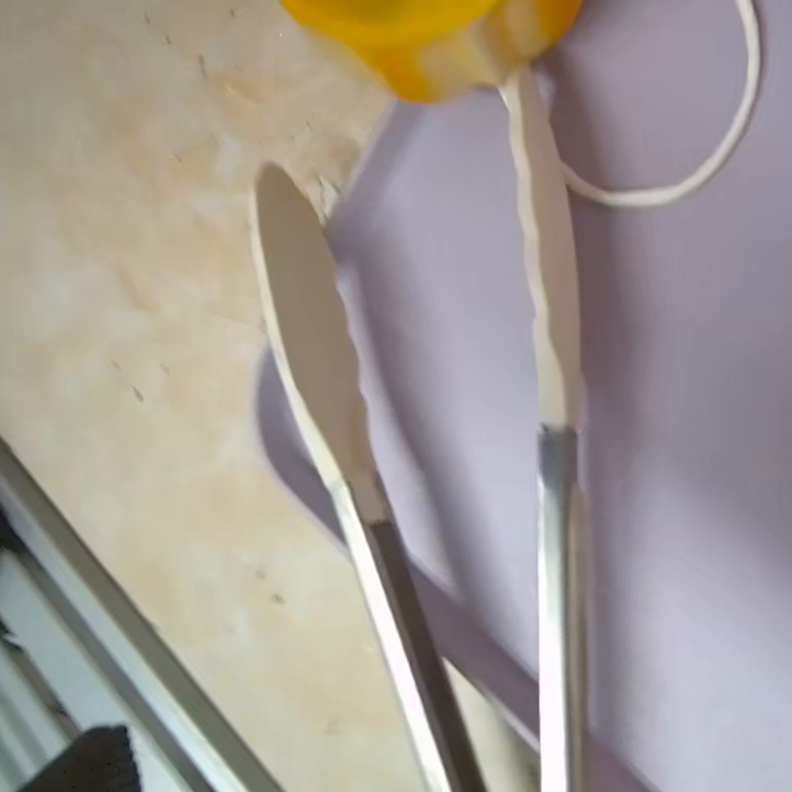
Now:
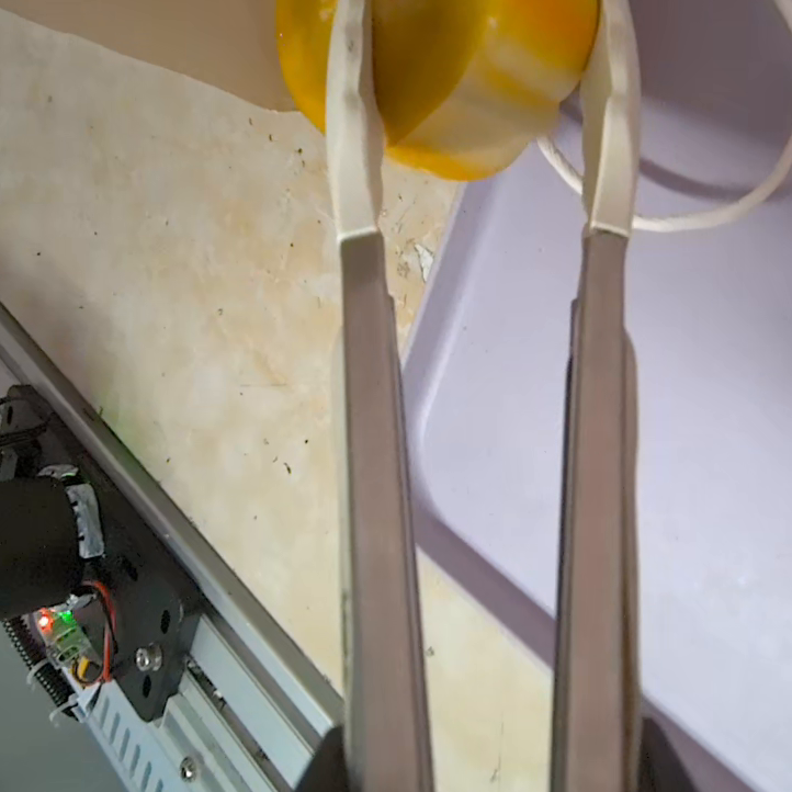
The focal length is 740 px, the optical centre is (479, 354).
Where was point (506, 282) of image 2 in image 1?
[413, 224]
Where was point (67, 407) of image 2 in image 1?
out of view
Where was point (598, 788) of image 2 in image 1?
moved
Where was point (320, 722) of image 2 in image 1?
[141, 675]
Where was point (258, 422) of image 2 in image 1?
[109, 341]
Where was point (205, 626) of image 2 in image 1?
[8, 563]
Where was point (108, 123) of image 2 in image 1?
out of view
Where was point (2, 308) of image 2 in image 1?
out of view
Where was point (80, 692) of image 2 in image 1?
out of view
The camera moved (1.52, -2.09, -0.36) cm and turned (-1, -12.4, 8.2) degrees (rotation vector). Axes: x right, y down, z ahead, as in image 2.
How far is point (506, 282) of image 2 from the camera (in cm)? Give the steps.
In image 1: (413, 224)
Lens distortion: small, but non-square pixels can throw off triangulation
Depth ≈ 23.4 cm
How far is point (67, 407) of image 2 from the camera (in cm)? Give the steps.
In image 1: out of view, so can't triangulate
Depth ≈ 39.8 cm
